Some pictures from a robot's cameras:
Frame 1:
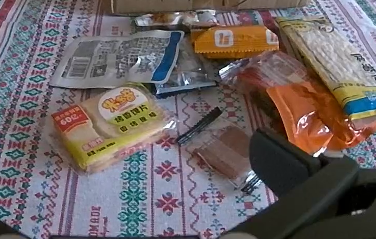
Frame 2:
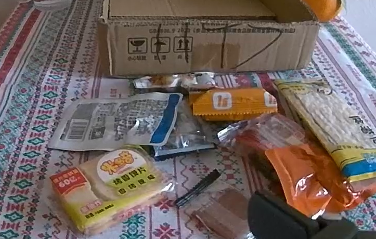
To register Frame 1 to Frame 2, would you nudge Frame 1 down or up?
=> down
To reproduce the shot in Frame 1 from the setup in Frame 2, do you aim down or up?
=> down
